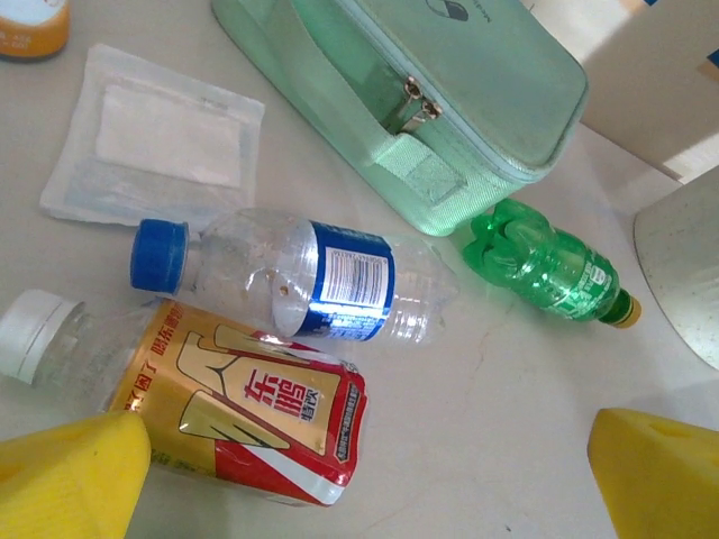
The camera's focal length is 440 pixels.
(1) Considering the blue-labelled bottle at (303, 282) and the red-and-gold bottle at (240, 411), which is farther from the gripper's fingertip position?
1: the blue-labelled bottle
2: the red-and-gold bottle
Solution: 1
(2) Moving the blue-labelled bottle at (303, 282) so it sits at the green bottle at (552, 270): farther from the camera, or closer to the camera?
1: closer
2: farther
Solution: 2
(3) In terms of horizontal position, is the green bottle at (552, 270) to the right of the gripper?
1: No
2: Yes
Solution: 2
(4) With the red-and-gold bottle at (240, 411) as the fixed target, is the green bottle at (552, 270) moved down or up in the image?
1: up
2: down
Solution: 2
